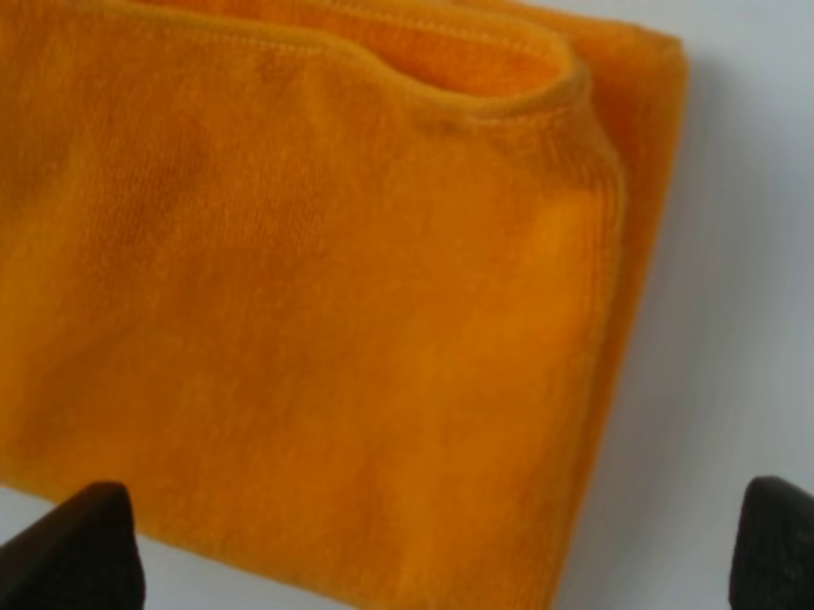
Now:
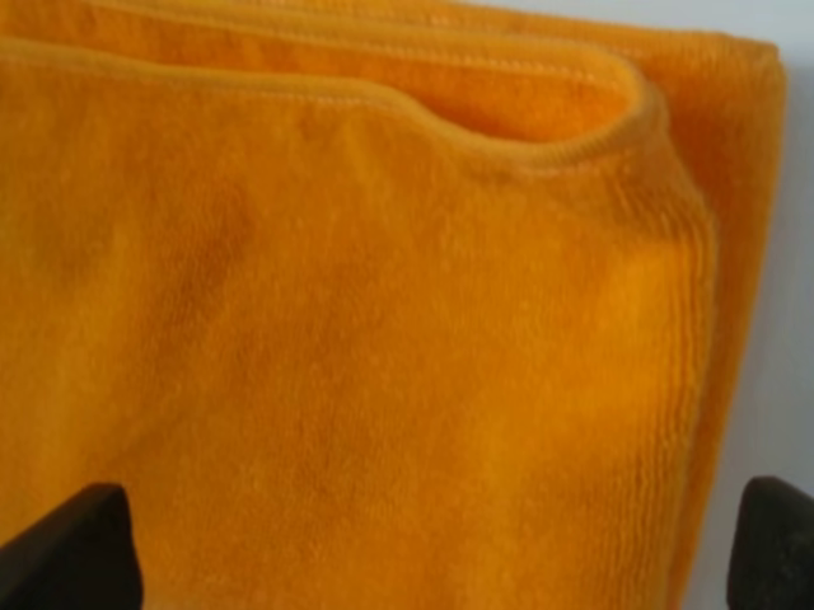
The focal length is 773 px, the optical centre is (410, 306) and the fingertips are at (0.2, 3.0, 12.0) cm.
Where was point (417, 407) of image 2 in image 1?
[355, 331]
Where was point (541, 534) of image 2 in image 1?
[464, 440]
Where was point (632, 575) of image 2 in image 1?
[542, 472]
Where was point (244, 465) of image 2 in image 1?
[188, 379]
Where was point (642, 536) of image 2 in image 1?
[552, 439]
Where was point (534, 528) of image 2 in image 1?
[458, 434]
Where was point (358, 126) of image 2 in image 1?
[315, 73]
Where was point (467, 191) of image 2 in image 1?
[413, 139]
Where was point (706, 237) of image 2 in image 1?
[617, 186]
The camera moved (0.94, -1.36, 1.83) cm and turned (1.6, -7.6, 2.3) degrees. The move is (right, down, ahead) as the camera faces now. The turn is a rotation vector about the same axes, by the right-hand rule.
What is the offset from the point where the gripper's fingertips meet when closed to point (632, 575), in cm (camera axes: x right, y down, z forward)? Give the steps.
In image 1: (542, 472)
Lens distortion: small
With the camera's turn undone = (542, 472) rotated by (-1.6, 7.6, -2.3) degrees = (659, 493)
Shift in y = 493 - 575 = -82 px
Pixels from centre = 493 - 306 = 187 px
Depth = (focal length * move down - pixels from centre * move ahead) / shift = (773 * (-1.36) - 187 * 1.83) / (-82) = (-1051.28 - 342.21) / (-82) = -1393.49 / (-82) = 17.0 cm
Right of the camera = (x - centre x) * depth / focal length = (632 - 410) * 17.0 / 773 = 4.9 cm
Down from the camera = (y - centre y) * depth / focal length = (575 - 306) * 17.0 / 773 = 5.9 cm
Offset = (right, down, depth) - fingertips = (4.9, 5.9, 17.0) - (0.2, 3.0, 12.0) = (4.7, 2.9, 5.0) cm
Between the fingers? no
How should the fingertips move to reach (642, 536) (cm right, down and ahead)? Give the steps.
In image 1: (552, 439)
Lens distortion: small
With the camera's turn undone = (552, 439) rotated by (-1.6, 7.6, -2.3) degrees = (668, 458)
Shift in y = 458 - 536 = -78 px
Pixels from centre = 458 - 306 = 152 px
Depth = (focal length * move down - pixels from centre * move ahead) / shift = (773 * (-1.36) - 152 * 1.83) / (-78) = (-1051.28 - 278.16) / (-78) = -1329.44 / (-78) = 17.0 cm
Right of the camera = (x - centre x) * depth / focal length = (642 - 410) * 17.0 / 773 = 5.1 cm
Down from the camera = (y - centre y) * depth / focal length = (536 - 306) * 17.0 / 773 = 5.1 cm
Offset = (right, down, depth) - fingertips = (5.1, 5.1, 17.0) - (0.2, 3.0, 12.0) = (4.9, 2.1, 5.0) cm
Between the fingers? no
